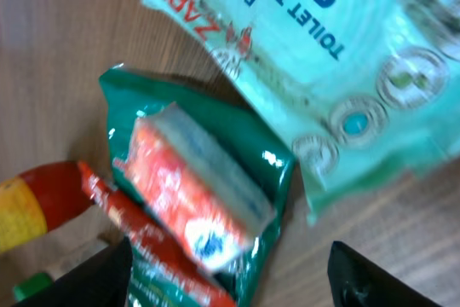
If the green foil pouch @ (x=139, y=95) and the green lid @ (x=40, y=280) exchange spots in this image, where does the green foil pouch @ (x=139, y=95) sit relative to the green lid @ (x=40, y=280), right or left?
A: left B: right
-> A
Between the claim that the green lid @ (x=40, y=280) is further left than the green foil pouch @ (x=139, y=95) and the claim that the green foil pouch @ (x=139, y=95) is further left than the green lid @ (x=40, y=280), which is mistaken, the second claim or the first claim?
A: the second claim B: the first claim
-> A
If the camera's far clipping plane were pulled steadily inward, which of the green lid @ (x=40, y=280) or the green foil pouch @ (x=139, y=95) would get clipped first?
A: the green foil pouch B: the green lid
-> B
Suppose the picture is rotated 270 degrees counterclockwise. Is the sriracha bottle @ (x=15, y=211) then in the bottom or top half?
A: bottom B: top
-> B
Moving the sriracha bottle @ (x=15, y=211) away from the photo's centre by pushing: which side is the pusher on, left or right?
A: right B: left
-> A
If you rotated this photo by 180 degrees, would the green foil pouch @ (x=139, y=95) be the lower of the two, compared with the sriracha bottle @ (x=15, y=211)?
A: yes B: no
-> A
